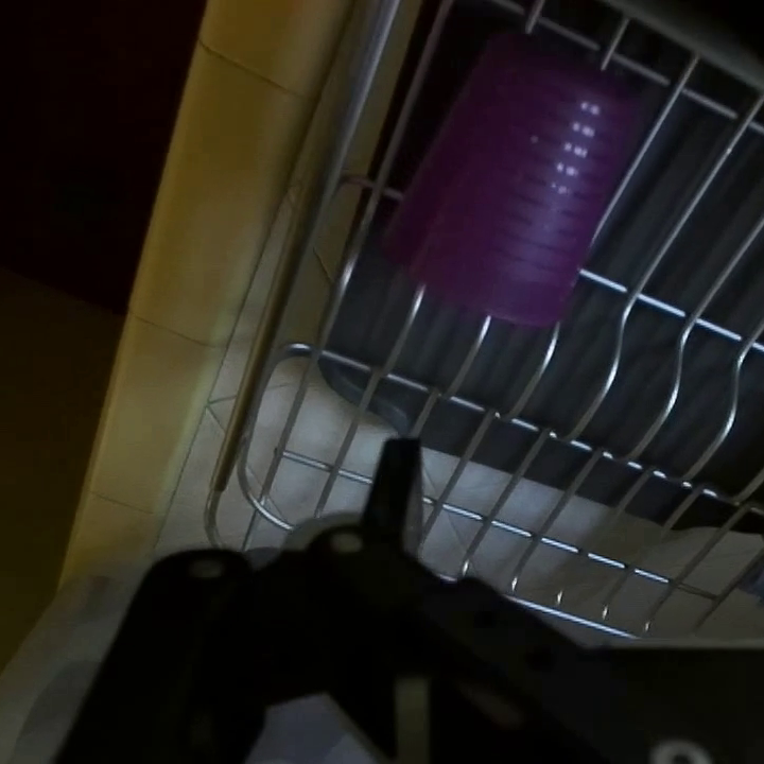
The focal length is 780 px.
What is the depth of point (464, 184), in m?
0.298
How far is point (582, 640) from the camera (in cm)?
46.6
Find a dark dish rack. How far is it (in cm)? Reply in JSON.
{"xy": [739, 340], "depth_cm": 36.7}
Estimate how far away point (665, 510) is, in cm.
43.7
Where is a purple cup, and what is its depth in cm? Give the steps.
Pixel: (516, 187)
Edge pixels: (459, 307), (576, 47)
Apparent size = sqrt((576 - 459)^2 + (307 - 47)^2) = 285 px
Real size: about 10.8 cm
Distance = focal length * real size / apparent size = 780 * 10.8 / 285 = 29.6 cm
